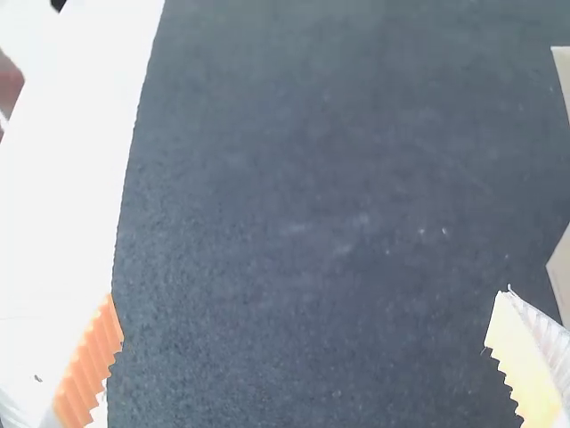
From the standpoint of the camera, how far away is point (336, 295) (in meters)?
0.397

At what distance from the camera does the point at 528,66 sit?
515mm

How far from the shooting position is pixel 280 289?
16.00 inches

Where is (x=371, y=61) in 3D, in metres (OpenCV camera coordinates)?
(0.075, -0.189, 0.543)

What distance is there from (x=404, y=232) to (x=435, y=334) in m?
0.097

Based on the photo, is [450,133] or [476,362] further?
[450,133]

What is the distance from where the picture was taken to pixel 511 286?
14.86 inches

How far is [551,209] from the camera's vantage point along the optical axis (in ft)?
1.344

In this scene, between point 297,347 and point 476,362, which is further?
point 297,347

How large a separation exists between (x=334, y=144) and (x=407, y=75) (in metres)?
0.130

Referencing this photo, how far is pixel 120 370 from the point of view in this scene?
15.06 inches

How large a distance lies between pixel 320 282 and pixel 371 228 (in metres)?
0.066

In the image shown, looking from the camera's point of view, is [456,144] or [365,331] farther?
[456,144]

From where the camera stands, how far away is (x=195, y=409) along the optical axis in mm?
359

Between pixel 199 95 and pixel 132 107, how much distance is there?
3.65 inches

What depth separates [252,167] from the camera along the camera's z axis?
1.572 ft

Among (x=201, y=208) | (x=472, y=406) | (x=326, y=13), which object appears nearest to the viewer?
(x=472, y=406)

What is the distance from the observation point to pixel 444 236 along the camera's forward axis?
1.350ft

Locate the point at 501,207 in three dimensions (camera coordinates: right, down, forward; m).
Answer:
(0.178, -0.014, 0.419)

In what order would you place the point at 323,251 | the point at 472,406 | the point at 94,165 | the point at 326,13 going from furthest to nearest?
the point at 326,13
the point at 94,165
the point at 323,251
the point at 472,406

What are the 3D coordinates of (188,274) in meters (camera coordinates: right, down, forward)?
(-0.106, 0.045, 0.425)

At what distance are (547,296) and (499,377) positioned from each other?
84mm

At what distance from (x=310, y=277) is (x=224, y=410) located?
13.2cm
